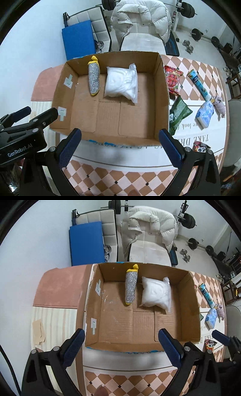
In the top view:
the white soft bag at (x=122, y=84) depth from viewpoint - 11 inches
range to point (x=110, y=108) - 12 inches
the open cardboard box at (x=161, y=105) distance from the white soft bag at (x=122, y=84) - 5 inches
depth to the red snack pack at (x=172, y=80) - 11 inches
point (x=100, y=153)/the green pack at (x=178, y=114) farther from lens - Point (x=100, y=153)
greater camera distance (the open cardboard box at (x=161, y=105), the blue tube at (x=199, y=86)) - The blue tube
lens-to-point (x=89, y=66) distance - 11 inches
